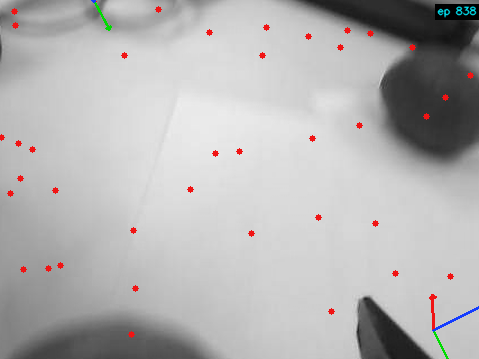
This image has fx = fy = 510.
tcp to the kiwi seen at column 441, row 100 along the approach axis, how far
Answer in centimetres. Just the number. 19.0
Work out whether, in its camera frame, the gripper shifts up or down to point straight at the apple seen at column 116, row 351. down
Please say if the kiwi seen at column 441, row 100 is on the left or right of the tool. right
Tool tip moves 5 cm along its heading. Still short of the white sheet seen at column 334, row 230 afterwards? Yes.
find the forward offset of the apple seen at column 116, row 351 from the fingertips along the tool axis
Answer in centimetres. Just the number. 1.4
